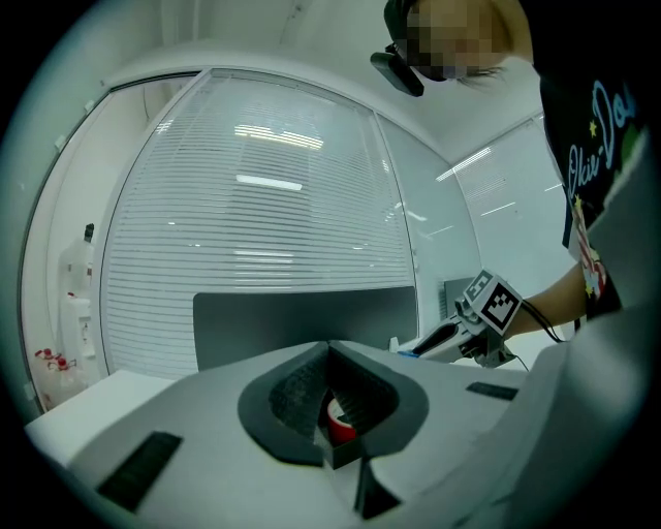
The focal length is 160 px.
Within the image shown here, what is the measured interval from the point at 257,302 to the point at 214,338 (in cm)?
14.8

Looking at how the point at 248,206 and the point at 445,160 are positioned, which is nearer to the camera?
the point at 248,206

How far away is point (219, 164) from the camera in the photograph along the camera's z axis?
0.43 meters

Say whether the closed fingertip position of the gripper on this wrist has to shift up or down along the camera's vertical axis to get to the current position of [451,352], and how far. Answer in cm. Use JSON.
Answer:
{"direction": "down", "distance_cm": 8.9}

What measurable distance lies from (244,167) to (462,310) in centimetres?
73.1

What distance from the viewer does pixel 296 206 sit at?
53.0 cm

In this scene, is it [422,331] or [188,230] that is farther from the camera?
[422,331]

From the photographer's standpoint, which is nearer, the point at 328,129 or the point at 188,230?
the point at 188,230

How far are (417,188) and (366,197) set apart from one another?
51.3 centimetres

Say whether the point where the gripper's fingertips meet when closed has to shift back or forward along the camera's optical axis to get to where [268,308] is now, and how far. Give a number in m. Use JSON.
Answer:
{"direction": "forward", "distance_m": 0.277}

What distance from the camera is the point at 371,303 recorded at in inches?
20.59

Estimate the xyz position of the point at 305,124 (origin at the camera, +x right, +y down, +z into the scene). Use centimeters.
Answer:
(-12.4, -69.1, 63.2)

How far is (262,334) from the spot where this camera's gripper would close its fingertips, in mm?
345

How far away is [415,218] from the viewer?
80.4 centimetres

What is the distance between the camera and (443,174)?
1236 millimetres

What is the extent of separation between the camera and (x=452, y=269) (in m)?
0.91

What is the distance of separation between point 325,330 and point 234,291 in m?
0.29

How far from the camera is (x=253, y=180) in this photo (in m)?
0.48

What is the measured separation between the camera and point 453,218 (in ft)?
3.56

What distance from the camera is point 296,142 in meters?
0.59

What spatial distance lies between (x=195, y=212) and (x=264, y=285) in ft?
1.05

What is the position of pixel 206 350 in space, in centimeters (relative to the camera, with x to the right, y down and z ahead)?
(-31.1, 22.6, 29.8)

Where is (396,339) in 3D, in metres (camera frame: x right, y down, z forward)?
(0.257, 0.304, 0.540)

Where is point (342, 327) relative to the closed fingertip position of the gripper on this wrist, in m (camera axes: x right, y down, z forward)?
(0.031, 0.153, 0.353)

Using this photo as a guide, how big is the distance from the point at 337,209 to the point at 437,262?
2.258 ft

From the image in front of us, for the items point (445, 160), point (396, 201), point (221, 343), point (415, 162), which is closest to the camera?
point (221, 343)

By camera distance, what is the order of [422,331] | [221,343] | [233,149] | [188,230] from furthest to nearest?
[422,331] > [233,149] > [188,230] > [221,343]
